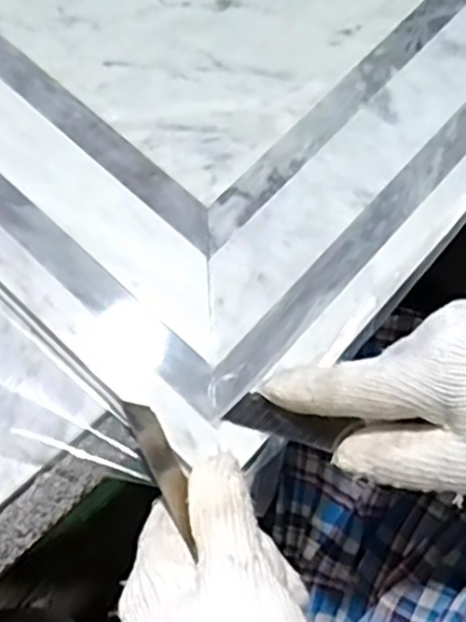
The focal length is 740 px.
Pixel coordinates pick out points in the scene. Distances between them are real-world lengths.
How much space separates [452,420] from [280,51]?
23.6cm

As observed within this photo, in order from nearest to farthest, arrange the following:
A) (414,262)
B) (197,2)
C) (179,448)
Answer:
1. (179,448)
2. (414,262)
3. (197,2)

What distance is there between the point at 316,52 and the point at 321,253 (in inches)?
5.13

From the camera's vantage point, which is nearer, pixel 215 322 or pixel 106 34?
pixel 215 322

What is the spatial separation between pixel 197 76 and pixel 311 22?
80 mm

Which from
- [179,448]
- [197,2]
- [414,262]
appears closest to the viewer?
[179,448]

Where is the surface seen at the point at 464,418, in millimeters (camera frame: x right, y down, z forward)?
(90, 41, 299)

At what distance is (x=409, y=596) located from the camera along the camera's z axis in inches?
16.54

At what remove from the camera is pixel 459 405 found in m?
0.297

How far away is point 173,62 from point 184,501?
0.795 feet

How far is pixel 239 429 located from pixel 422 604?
0.513ft

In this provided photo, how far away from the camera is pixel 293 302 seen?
0.373 m

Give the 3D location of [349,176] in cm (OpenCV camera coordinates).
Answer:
(6.3, -7.4, 39.9)

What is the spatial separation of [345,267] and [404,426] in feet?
0.309

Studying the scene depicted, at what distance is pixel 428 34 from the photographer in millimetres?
438

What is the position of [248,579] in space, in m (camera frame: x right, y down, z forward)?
(0.005, 0.104, 0.300)

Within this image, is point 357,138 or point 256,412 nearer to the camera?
point 256,412

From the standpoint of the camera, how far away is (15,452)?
353 millimetres

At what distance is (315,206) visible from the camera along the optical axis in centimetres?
39.0

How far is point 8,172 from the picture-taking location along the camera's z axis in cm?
38.5

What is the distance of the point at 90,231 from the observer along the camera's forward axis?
0.378 m

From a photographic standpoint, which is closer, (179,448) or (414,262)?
(179,448)

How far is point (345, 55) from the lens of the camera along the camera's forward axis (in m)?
0.426
